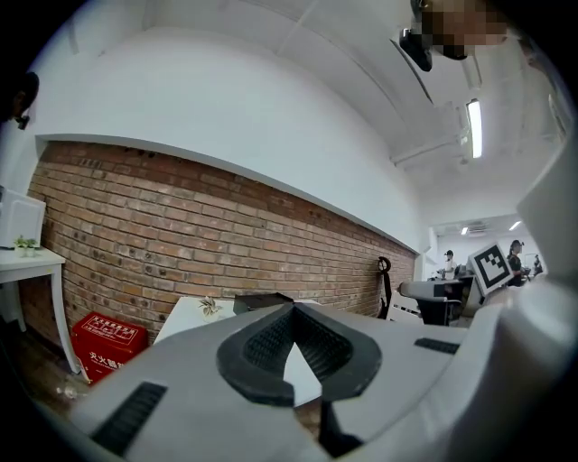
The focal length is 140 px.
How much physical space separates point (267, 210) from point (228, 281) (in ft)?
1.511

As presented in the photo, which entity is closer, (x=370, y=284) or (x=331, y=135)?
(x=331, y=135)

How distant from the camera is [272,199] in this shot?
33.12 inches

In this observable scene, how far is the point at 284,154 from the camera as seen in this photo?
0.752 metres

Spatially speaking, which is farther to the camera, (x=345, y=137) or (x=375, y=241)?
(x=375, y=241)

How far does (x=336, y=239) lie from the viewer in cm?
109.8

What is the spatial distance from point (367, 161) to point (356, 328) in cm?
169.5

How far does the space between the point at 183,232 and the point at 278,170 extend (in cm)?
59.4

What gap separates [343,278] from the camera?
1.102 meters

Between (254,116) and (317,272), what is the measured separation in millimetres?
1120

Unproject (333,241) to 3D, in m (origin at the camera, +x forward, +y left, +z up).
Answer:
(1.076, -0.353, -0.074)

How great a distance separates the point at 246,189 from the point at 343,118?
139.1cm

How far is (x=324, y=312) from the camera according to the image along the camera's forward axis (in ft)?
0.284

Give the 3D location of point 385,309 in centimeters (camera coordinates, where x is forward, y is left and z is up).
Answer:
(116.6, -101.0, -82.0)

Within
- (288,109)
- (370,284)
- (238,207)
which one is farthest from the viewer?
(370,284)

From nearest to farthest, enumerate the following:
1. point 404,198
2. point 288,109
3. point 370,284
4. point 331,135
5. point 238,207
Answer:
point 238,207 → point 288,109 → point 331,135 → point 370,284 → point 404,198

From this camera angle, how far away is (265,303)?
545 millimetres

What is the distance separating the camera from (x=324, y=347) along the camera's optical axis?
0.068 meters

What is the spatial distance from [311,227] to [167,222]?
87.3 centimetres

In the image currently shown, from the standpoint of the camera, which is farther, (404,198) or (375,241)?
(404,198)

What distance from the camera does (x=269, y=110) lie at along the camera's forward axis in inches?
28.62

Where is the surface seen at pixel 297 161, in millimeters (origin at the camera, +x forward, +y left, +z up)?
(794, -46, 440)

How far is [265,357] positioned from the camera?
6.7 centimetres
